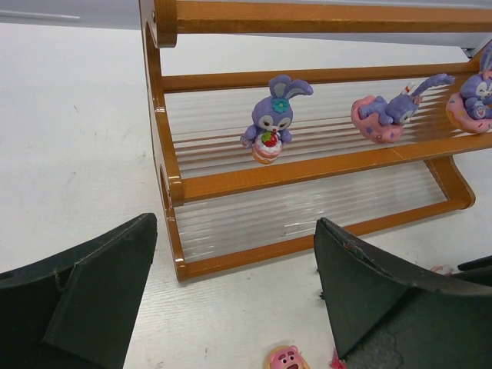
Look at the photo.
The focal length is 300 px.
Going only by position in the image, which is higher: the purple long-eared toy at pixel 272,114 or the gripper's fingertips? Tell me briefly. The purple long-eared toy at pixel 272,114 is higher in the image.
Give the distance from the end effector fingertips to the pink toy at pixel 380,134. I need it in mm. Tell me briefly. Close to 229 mm.
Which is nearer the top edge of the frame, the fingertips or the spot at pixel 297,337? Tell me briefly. The fingertips are nearer the top of the frame than the spot at pixel 297,337.
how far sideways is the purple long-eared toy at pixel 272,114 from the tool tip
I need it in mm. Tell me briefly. 27 mm right, more or less.
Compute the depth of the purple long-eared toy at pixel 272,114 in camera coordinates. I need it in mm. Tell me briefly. 255 mm, roughly.
